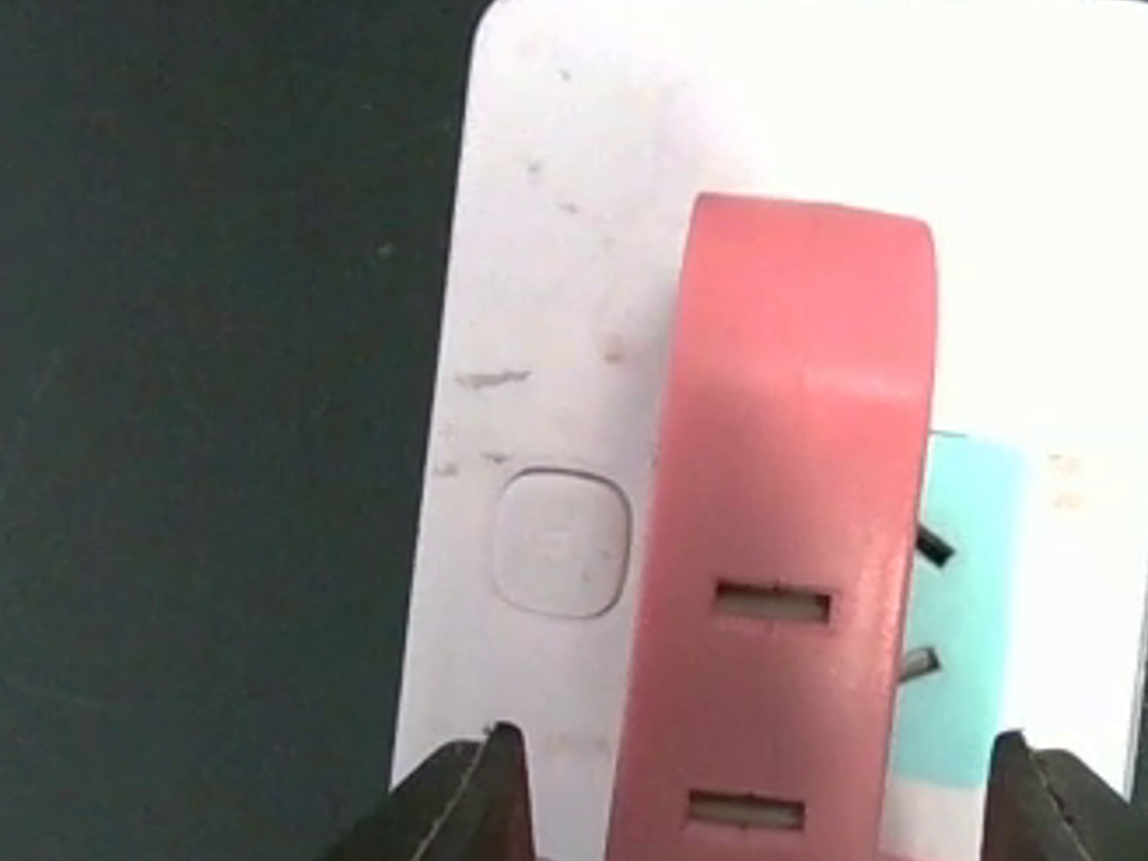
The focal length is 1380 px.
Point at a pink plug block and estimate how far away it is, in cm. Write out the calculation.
Position in the image: (796, 418)
Edges: (630, 660), (894, 693)
Span in the image = √((894 - 630)² + (693 - 660)²) = 266 px
Physical span ≈ 1.6 cm
Distance = focal length × physical span / span in the image = 1380 × 1.6 / 266 = 8.3 cm
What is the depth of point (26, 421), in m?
0.208
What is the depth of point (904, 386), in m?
0.082
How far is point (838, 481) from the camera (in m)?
0.082
